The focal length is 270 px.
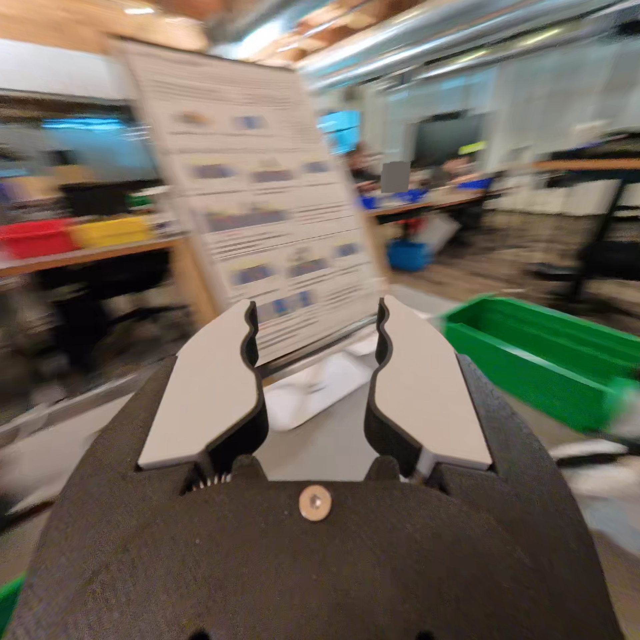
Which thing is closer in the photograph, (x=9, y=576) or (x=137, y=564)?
(x=137, y=564)

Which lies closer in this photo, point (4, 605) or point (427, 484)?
point (427, 484)

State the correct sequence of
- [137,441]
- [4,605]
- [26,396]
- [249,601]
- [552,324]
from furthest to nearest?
[26,396] → [552,324] → [4,605] → [137,441] → [249,601]

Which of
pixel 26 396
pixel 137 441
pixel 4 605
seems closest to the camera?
pixel 137 441

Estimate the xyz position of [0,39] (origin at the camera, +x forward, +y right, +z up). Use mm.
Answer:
(3536, -4208, 3690)

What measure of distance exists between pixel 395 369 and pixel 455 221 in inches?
151.88

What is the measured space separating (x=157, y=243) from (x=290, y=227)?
129.9 centimetres

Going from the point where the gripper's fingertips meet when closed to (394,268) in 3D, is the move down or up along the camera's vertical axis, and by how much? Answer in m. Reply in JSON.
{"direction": "up", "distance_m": 0.621}

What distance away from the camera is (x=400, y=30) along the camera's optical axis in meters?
4.149

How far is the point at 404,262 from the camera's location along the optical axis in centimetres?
312.1

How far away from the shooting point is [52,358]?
172.2 centimetres

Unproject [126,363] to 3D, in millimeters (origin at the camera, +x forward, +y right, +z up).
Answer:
(1762, -1267, -283)

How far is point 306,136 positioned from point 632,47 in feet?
23.187

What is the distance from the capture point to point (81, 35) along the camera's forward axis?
3.941m

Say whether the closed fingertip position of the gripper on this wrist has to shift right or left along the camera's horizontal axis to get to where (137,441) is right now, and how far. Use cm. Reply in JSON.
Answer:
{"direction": "left", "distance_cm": 4.2}

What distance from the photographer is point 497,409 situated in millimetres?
72

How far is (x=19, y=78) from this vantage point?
376.6 centimetres

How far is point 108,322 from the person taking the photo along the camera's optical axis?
197.3 centimetres

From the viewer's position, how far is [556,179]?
5.148 feet

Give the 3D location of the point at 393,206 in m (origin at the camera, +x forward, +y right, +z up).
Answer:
(2.661, 0.728, 1.121)

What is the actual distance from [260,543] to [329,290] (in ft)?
1.310

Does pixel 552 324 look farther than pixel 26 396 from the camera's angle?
No

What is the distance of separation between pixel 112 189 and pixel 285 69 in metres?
2.029

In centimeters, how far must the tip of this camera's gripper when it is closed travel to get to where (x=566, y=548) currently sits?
11.8

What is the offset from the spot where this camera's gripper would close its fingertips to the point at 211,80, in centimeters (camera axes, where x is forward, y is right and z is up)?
(23.6, -15.2, 32.9)

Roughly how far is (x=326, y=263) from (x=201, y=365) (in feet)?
1.210

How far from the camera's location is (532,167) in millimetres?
1410
